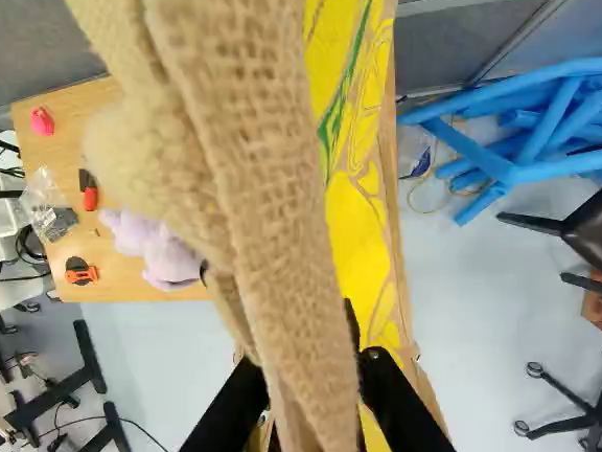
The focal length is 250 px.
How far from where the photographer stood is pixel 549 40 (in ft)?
2.261

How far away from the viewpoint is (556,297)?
3.724ft

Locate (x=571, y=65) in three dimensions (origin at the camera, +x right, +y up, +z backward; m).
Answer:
(0.952, 0.569, -0.828)

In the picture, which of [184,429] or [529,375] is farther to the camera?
[184,429]

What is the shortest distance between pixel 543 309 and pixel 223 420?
1696 millimetres

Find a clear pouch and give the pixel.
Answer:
[45, 200]

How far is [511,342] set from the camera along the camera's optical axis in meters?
1.203

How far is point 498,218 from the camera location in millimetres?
1145

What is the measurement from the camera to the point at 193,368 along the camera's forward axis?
1.635 metres

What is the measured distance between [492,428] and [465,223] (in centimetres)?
126.7

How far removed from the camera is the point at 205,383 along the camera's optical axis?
1.634 metres

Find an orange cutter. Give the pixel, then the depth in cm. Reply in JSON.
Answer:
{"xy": [80, 272], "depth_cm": 77.1}

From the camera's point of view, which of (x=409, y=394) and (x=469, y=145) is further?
(x=469, y=145)

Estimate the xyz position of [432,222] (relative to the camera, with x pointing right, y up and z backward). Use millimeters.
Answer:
(659, 19, -1220)

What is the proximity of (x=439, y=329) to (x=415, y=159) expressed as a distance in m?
0.933

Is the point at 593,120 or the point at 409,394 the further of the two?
the point at 593,120

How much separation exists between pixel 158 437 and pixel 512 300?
258.4 centimetres

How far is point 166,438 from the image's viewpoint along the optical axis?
177.9cm

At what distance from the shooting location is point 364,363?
116mm
